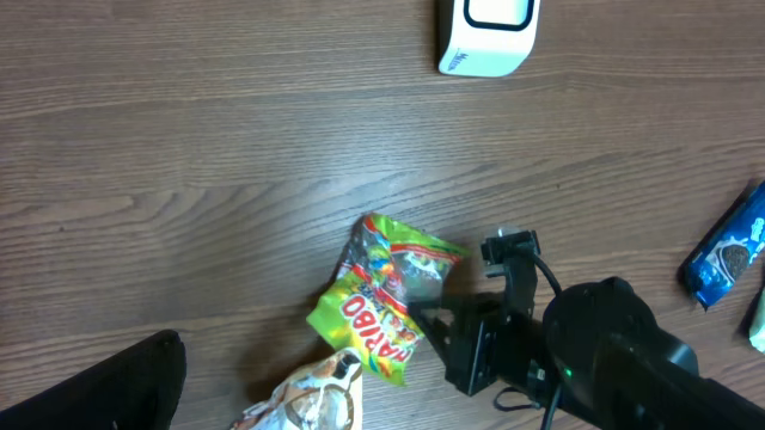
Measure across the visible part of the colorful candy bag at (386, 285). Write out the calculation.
Physical size ≈ 12.9 cm
Opposite edges: (356, 349), (414, 228)
Apparent size = √((414 − 356)² + (349 − 228)²) = 134 px
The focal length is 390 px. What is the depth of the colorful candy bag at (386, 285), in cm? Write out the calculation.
Distance from the camera = focal length × physical size ÷ apparent size = 390 × 12.9 ÷ 134 = 37.5 cm
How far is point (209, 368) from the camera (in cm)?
37.6
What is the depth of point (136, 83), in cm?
37.4
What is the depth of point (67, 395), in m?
0.06
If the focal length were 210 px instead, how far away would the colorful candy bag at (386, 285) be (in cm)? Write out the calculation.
Distance from the camera = focal length × physical size ÷ apparent size = 210 × 12.9 ÷ 134 = 20.2 cm
